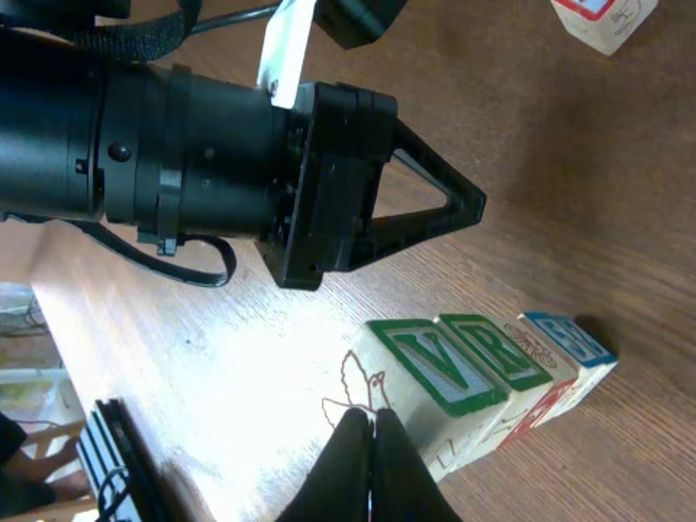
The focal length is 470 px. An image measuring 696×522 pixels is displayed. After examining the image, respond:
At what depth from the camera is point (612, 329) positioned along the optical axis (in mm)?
205

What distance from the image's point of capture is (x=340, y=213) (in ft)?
0.52

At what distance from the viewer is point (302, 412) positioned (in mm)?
318

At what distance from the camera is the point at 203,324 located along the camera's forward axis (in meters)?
0.41

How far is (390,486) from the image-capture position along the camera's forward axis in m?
0.06

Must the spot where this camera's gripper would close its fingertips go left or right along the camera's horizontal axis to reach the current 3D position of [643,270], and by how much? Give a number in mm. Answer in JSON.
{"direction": "right", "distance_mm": 126}

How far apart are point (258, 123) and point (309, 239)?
0.04 metres

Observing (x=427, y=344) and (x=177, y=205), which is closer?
(x=427, y=344)

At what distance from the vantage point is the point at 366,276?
302 millimetres

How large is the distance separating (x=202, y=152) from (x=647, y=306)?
19.0 centimetres

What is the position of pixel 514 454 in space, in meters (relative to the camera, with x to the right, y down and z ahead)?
(0.081, 0.094, 0.224)

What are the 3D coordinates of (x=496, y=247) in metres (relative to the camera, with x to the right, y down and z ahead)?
(0.079, -0.007, 0.248)

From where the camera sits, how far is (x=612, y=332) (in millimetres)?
205

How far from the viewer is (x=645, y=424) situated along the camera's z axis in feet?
0.63

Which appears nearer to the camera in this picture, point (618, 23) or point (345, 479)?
point (345, 479)

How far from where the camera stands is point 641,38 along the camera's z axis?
21.6cm

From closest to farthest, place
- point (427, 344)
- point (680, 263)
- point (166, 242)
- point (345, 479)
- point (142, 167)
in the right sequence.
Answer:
point (345, 479)
point (427, 344)
point (142, 167)
point (166, 242)
point (680, 263)

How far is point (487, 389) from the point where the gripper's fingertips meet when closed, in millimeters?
41

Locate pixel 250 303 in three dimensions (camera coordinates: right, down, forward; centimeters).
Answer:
(-7.6, 3.3, 37.1)

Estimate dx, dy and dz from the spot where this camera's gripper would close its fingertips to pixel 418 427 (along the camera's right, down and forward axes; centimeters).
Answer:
(1.2, 0.3, 1.1)

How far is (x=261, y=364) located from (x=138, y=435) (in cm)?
18.6

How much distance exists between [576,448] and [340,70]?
0.950 feet

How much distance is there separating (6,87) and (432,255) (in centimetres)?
20.5

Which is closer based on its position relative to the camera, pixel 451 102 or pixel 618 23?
pixel 618 23

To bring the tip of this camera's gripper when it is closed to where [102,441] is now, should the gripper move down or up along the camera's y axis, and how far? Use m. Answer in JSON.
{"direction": "down", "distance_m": 0.136}

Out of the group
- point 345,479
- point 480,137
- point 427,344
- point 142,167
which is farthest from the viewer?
point 480,137

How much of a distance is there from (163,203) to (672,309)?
0.669 ft
